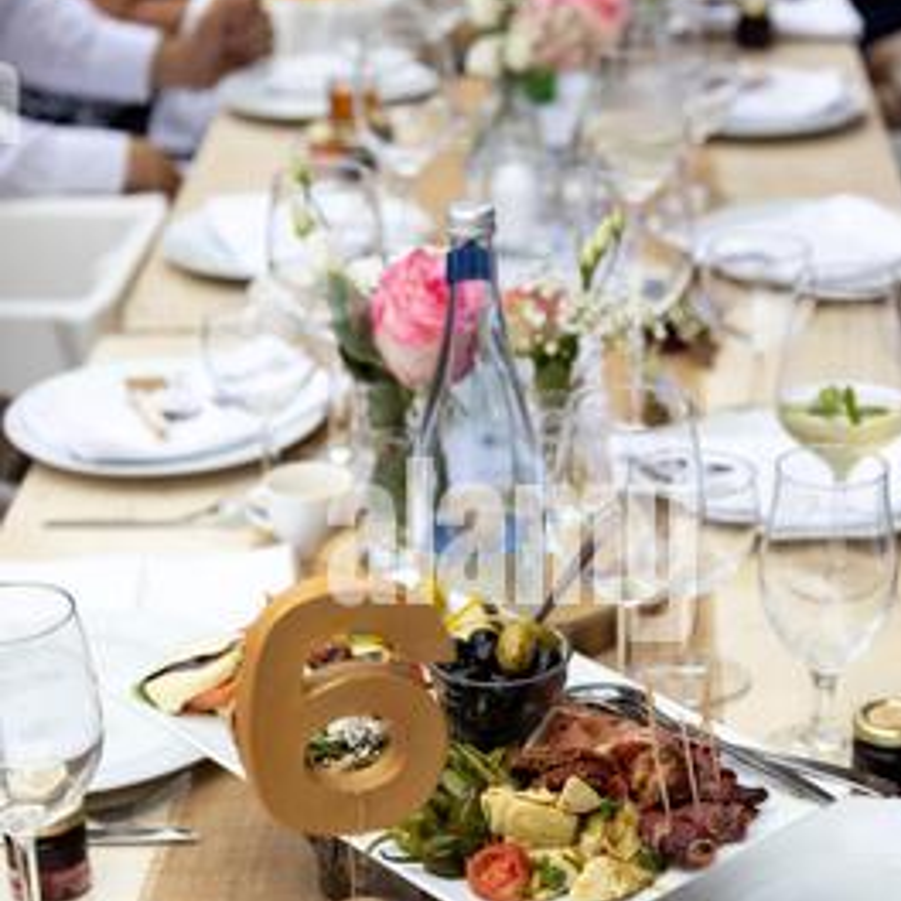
[request] Verify: the glass water bottle located at column 479, row 438 has smaller depth from the camera than the surface at column 226, row 332. Yes or no?
[reply] Yes
[request] Verify: the surface at column 721, row 401 has smaller depth from the camera than the surface at column 735, row 691. Yes or no?
[reply] No
[request] Is the surface at column 714, row 281 less than 5 metres from the camera? Yes or no?
[reply] Yes
[request] how far is the surface at column 226, row 332 from the glass water bottle located at column 479, row 438 in real life
I need it in metres.
[reply] 0.44 metres
[request] Now find how far the surface at column 714, row 281 is from the surface at column 735, row 691. I need it in metres.
[reply] 0.82 metres
